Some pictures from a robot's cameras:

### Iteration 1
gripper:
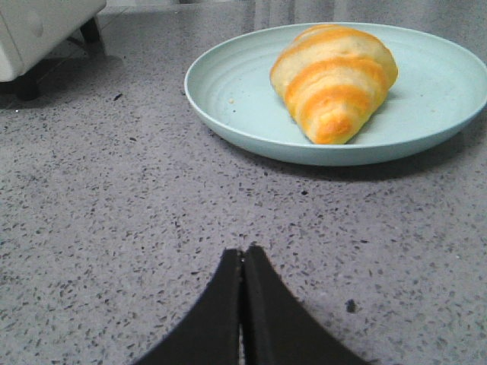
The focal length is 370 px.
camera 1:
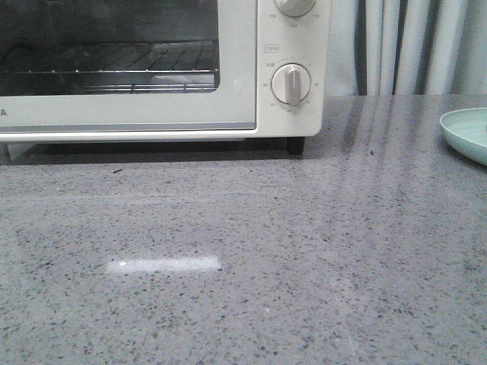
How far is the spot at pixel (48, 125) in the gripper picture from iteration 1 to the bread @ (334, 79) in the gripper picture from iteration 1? 21.2 centimeters.
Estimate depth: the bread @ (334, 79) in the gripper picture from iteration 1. 22.4 centimeters.

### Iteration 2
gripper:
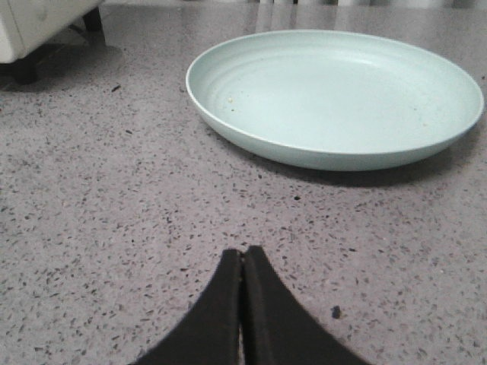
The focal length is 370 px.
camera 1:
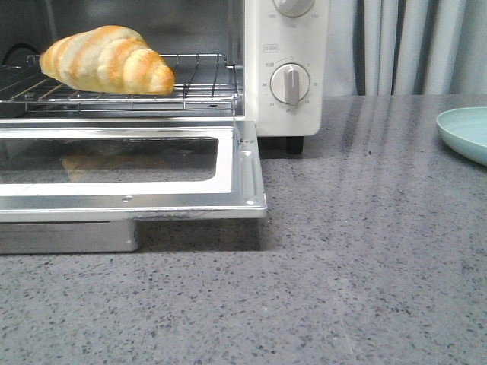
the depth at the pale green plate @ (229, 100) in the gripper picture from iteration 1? 28.7 centimeters.
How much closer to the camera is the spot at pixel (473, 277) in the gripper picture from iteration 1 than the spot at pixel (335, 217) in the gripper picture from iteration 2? 3.9 centimeters.
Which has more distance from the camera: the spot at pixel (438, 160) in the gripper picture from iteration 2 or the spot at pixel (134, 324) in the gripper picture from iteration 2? The spot at pixel (438, 160) in the gripper picture from iteration 2.
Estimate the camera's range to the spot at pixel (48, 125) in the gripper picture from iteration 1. 28.5 centimeters.
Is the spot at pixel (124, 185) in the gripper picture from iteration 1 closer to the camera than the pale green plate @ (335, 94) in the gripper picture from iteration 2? Yes.
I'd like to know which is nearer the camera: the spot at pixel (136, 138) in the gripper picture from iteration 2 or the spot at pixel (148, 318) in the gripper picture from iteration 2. The spot at pixel (148, 318) in the gripper picture from iteration 2.
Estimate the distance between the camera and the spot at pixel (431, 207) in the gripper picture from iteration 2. 19.9 centimeters.
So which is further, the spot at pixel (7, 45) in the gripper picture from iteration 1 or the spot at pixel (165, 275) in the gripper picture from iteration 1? The spot at pixel (7, 45) in the gripper picture from iteration 1.
